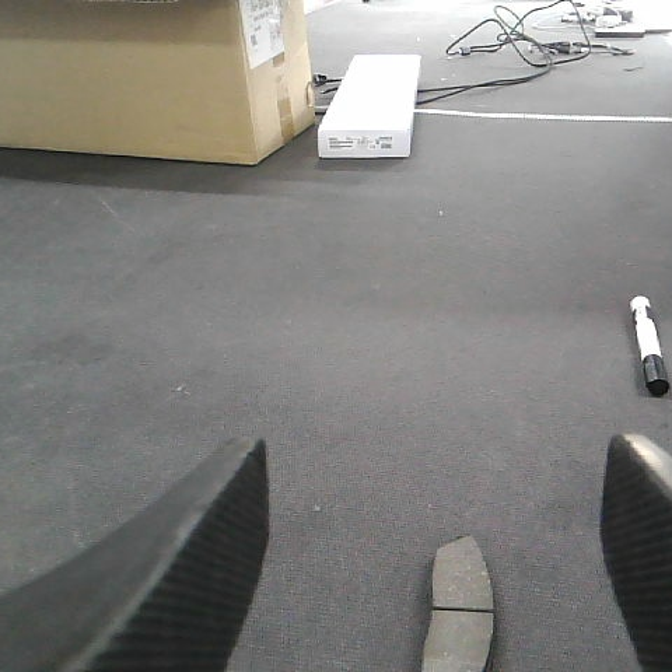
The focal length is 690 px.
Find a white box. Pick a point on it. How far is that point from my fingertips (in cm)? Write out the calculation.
Where the fingertips would meet: pixel (438, 486), depth ≈ 12.0 cm
White box: pixel (367, 125), depth ≈ 104.2 cm
Forward = object depth - fingertip depth = 104.2 - 12.0 = 92.2 cm
Right of the fingertips ≈ -10.6 cm
Down from the fingertips ≈ -31.3 cm
Straight-line distance = sqrt(forward^2 + right^2 + down^2) = sqrt(92.2^2 + (-10.6)^2 + (-31.3)^2) = 97.9 cm
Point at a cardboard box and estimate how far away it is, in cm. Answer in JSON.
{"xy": [195, 80], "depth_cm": 96.6}
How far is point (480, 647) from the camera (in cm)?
35.0
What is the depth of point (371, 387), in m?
0.551
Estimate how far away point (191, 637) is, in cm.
8.6
